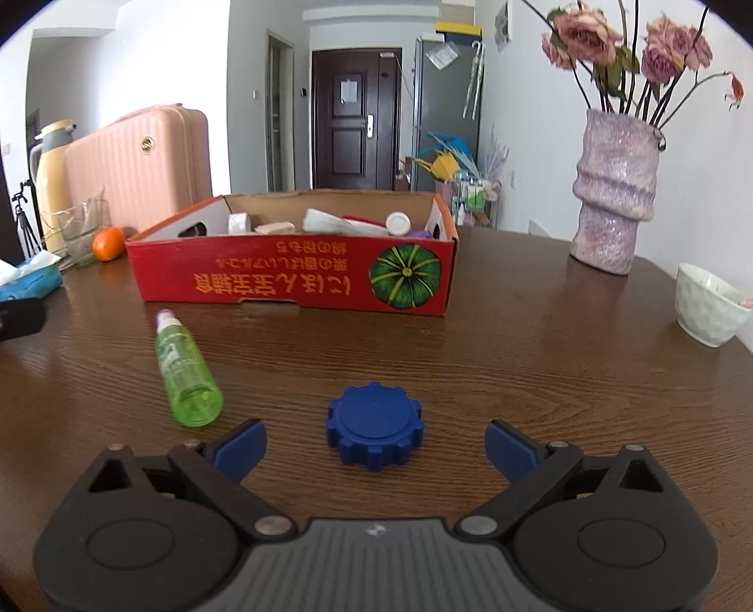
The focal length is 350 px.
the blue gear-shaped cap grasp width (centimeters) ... 5.1
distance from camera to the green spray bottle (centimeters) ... 18.8
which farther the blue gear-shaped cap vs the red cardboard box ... red cardboard box
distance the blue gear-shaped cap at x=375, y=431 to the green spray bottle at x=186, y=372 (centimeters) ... 11.8
